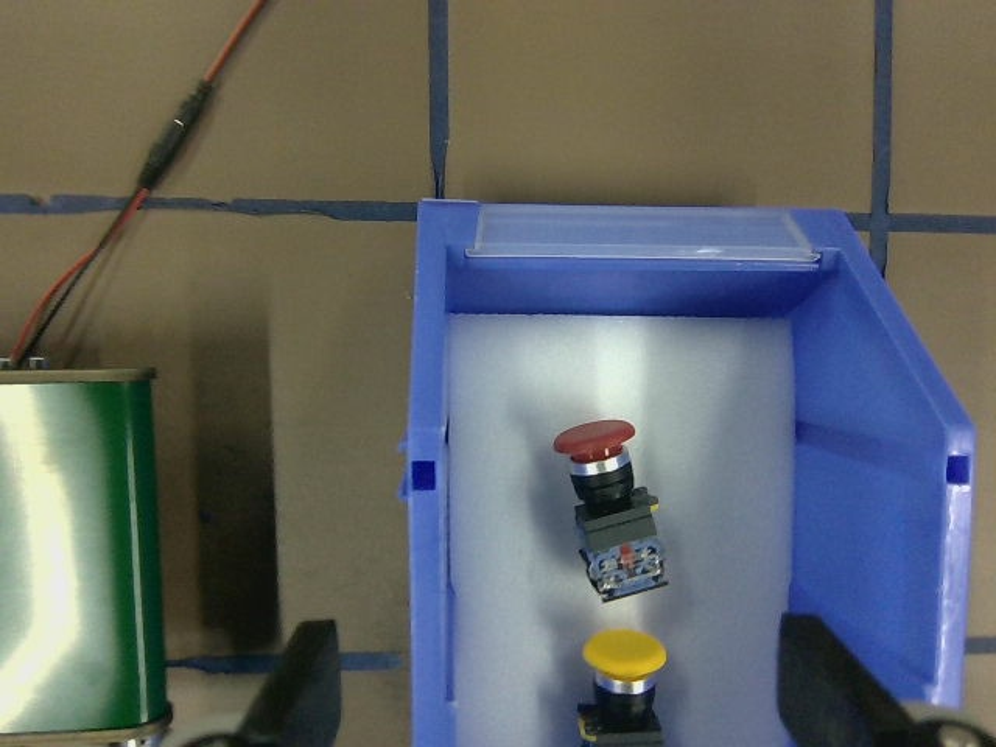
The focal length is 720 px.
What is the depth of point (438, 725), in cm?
25.5
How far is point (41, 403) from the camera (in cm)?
30.0
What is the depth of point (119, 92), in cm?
36.4
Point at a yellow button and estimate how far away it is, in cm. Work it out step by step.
Pixel: (624, 654)
Opposite edges: (584, 649), (664, 660)
Span in pixels = sqrt((664 - 584)^2 + (660 - 649)^2) = 81 px
Real span ≈ 3.8 cm
Depth = focal length * real span / span in pixels = 720 * 3.8 / 81 = 33.8 cm
